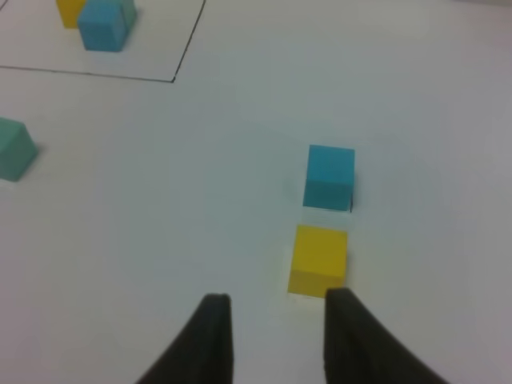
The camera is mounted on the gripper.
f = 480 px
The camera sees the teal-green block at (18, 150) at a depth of 0.45 m.
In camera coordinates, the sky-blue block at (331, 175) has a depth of 0.41 m.
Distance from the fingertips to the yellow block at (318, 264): 0.25 m.
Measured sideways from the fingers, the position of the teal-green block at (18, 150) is 0.22 m left.
